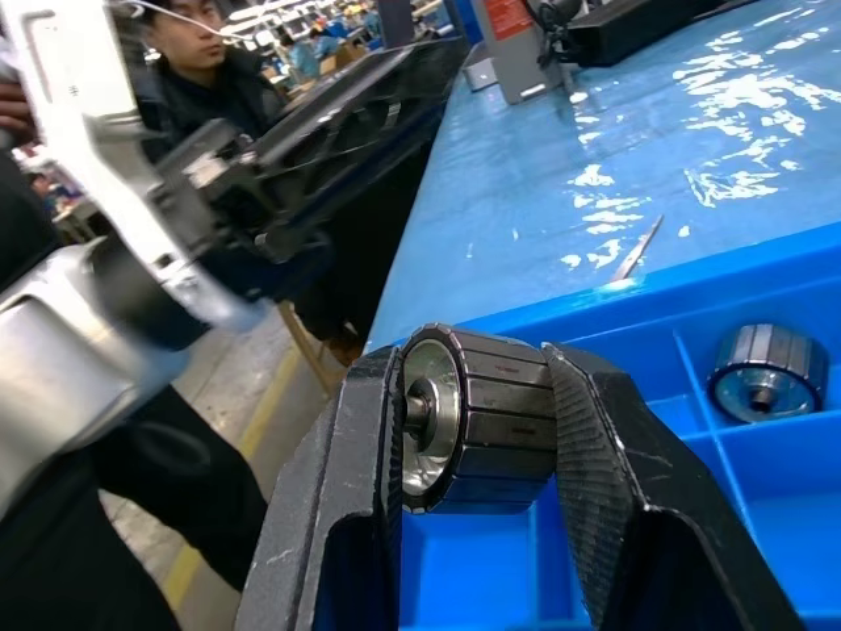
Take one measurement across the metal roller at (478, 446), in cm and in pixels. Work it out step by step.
Actual span: about 3.3 cm
Endpoints: (478, 511), (480, 335)
Apparent span = sqrt((480 - 478)^2 + (511 - 335)^2) = 176 px
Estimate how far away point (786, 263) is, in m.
0.166
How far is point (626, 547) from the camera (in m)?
0.063
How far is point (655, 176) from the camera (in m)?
0.361
